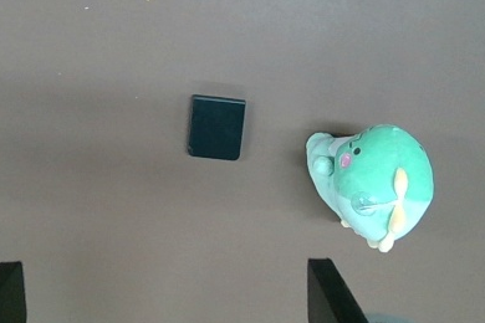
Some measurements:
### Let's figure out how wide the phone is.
0.072 m

